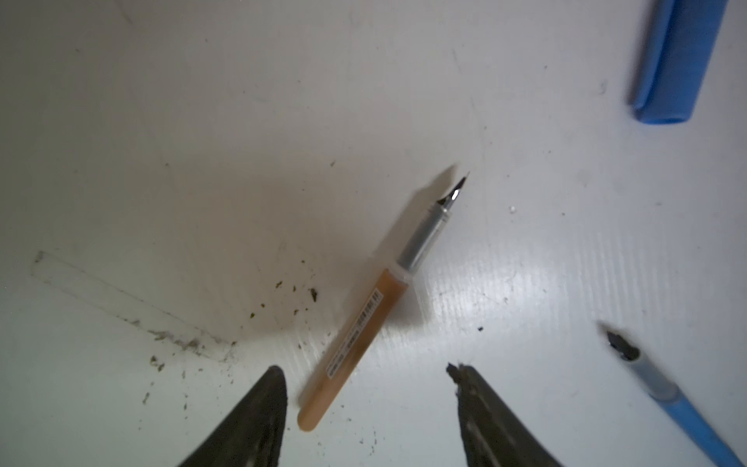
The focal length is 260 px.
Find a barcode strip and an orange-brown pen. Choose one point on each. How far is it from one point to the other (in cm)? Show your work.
Barcode strip: pixel (372, 304), depth ~ 11.4 cm
Orange-brown pen: pixel (395, 279), depth ~ 11.3 cm
Gap across the image ~ 1.4 cm
Depth gap = 11.4 - 11.3 = 0.1 cm
Distance = sqrt(gap across the image**2 + depth gap**2) = sqrt(1.4**2 + 0.1**2) = 1.4 cm
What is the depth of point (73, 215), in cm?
10.4
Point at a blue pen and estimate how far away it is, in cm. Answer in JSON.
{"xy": [662, 390], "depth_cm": 12.0}
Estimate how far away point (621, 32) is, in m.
0.095
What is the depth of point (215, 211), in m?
0.106
